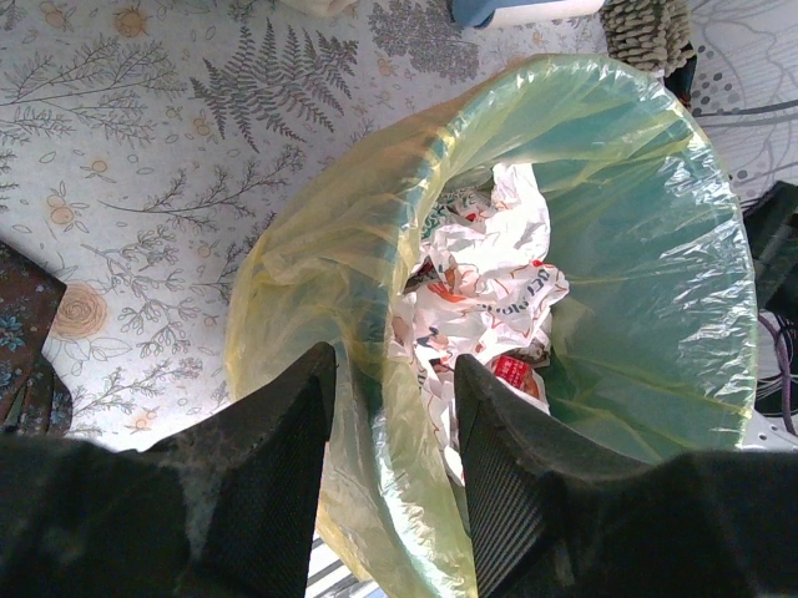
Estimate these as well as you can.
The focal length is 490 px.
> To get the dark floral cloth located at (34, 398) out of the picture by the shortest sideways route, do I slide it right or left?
left
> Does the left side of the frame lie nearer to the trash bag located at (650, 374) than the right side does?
no
